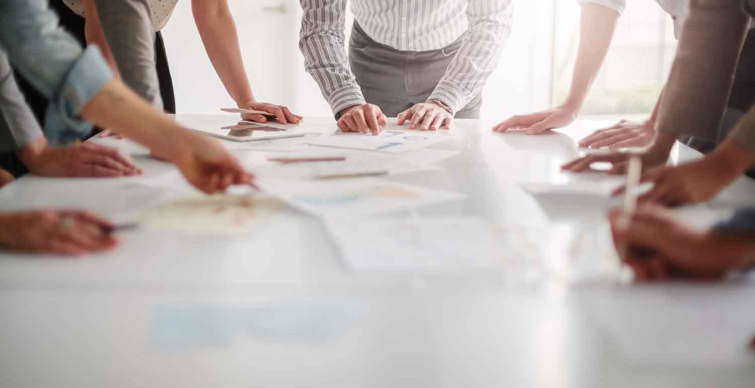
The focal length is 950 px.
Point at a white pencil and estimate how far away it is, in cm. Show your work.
Position in the image: (632, 184)
Opposite edges: (628, 215), (636, 155)
Size in pixels = √((636 - 628)² + (215 - 155)²) = 61 px
Actual size ≈ 8.6 cm
Distance = focal length · actual size / size in pixels = 950 · 8.6 / 61 = 133.9 cm
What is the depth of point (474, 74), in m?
2.368
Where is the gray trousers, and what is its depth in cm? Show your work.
Position in the image: (401, 74)
Opposite edges: (349, 57), (481, 100)
Size in pixels = √((481 - 349)² + (100 - 57)²) = 139 px
Actual size ≈ 37.7 cm
Distance = focal length · actual size / size in pixels = 950 · 37.7 / 139 = 257.7 cm
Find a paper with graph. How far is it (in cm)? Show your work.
Position in the image: (354, 197)
Opposite edges: (257, 183), (460, 198)
Size in pixels = √((460 - 257)² + (198 - 183)²) = 204 px
Actual size ≈ 29.0 cm
Distance = focal length · actual size / size in pixels = 950 · 29.0 / 204 = 135.0 cm
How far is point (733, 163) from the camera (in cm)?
128.9
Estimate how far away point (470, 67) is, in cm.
236.7
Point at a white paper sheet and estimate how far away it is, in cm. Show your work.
Position in the image: (434, 244)
Opposite edges: (333, 240), (540, 249)
Size in pixels = √((540 - 333)² + (249 - 240)²) = 207 px
Actual size ≈ 25.2 cm
Distance = focal length · actual size / size in pixels = 950 · 25.2 / 207 = 115.7 cm
